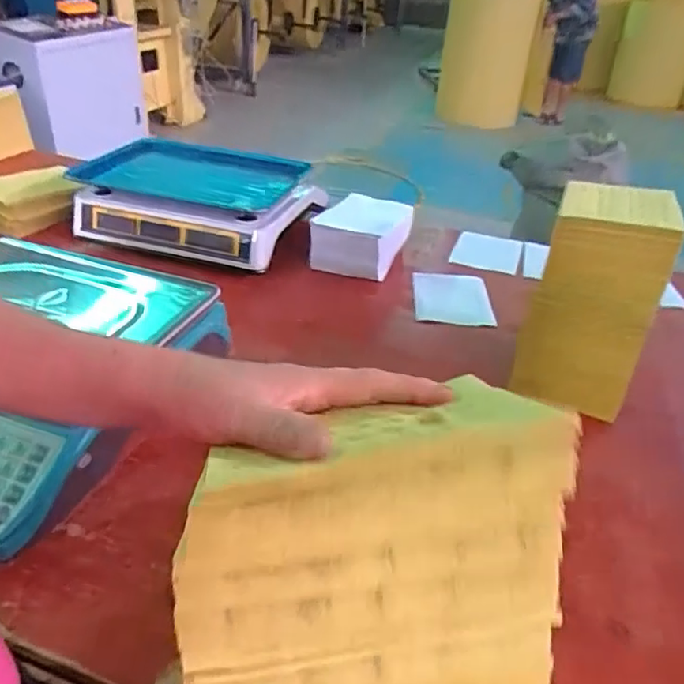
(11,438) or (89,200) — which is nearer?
(11,438)

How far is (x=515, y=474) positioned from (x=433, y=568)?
5.2 centimetres

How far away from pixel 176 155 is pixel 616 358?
0.772 meters

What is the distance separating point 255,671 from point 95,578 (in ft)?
0.838

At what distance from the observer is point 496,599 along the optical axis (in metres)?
0.251

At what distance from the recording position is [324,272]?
913 millimetres

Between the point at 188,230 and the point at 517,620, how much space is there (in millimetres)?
725

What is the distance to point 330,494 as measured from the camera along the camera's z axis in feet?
0.777

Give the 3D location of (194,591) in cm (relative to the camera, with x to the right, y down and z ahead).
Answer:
(-6.0, 10.2, 24.2)

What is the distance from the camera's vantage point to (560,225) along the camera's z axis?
1.971 feet

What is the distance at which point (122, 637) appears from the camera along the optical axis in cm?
40.9

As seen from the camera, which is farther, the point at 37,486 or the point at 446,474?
the point at 37,486

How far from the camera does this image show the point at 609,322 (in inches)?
23.95

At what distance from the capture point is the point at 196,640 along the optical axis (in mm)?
246

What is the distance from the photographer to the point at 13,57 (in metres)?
2.321

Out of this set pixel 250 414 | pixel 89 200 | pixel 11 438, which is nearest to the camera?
pixel 250 414

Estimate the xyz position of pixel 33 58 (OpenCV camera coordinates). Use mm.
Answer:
(-1215, -1118, 2334)

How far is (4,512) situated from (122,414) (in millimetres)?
197

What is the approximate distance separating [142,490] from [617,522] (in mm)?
417

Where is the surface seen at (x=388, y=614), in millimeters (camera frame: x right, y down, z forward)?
(20, 114, 249)

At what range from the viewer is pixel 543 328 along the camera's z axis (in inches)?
25.48

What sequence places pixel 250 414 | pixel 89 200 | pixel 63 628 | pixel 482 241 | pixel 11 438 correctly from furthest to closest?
pixel 482 241 > pixel 89 200 > pixel 11 438 > pixel 63 628 > pixel 250 414

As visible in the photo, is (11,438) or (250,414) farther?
(11,438)
